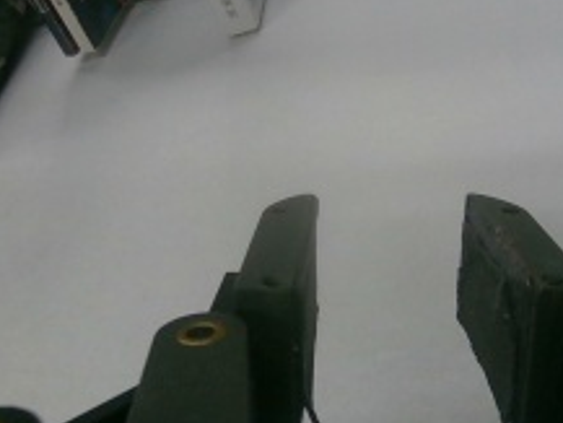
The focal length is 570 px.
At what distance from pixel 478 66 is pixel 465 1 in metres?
0.040

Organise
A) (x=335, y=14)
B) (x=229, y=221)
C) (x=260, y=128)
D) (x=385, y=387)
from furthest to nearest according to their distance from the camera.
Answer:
(x=335, y=14), (x=260, y=128), (x=229, y=221), (x=385, y=387)

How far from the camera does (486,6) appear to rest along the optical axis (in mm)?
218

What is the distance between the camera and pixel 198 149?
0.779ft

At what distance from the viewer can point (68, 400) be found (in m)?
0.191

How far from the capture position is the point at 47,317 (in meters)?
0.217

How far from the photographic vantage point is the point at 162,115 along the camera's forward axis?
0.261 metres

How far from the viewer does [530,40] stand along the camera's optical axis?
7.82 inches

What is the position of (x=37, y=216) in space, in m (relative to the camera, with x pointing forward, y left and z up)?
(0.254, 0.104, -0.002)

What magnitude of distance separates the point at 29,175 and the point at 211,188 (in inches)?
4.13

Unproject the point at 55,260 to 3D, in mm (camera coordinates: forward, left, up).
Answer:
(233, 88, -19)

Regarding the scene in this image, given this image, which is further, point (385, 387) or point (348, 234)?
point (348, 234)

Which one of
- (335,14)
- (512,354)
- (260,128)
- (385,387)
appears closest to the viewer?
(512,354)

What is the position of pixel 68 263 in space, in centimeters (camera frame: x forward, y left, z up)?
(22.9, 8.2, -2.0)

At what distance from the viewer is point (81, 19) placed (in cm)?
29.0

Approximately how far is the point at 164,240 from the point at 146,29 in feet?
0.484

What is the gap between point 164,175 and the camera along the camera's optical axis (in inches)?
9.32

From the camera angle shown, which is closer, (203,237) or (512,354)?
(512,354)

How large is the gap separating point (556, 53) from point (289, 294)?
0.165 meters

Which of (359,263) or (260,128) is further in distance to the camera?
(260,128)

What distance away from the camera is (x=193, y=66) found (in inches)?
10.78

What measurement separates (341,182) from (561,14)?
0.346 feet

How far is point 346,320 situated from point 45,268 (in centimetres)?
13.0
